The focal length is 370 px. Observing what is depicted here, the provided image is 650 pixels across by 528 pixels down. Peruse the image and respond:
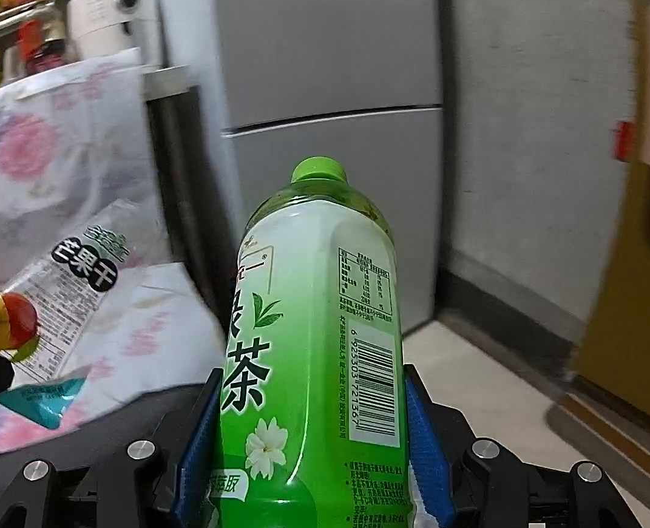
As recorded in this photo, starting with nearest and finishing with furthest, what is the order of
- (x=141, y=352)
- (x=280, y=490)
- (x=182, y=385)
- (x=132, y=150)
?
(x=280, y=490) < (x=182, y=385) < (x=141, y=352) < (x=132, y=150)

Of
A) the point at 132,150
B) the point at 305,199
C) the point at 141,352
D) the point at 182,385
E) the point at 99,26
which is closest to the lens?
the point at 305,199

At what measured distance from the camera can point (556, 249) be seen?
0.734 m

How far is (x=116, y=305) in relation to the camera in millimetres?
404

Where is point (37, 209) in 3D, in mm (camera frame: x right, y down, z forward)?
(-434, -89, 442)

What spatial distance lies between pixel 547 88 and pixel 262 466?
0.833 meters

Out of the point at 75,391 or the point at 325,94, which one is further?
the point at 325,94

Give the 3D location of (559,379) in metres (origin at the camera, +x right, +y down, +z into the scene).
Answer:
(0.601, 0.285, 0.785)

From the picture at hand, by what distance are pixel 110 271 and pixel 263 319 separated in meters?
0.117

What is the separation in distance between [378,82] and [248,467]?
2.342ft

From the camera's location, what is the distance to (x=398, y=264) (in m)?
0.876

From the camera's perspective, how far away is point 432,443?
7.9cm

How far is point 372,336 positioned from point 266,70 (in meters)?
0.552

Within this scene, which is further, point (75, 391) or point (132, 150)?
point (132, 150)

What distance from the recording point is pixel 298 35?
0.536 metres

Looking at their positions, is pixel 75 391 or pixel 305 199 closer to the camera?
pixel 305 199

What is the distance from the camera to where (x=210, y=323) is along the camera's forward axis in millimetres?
350

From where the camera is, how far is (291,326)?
0.331 ft

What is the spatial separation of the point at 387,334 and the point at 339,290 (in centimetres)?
1.9

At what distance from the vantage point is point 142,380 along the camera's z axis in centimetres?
27.7

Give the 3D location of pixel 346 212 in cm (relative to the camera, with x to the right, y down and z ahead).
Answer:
(0.8, -1.9, 13.3)

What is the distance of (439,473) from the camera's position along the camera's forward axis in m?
0.072

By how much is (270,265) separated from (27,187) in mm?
546
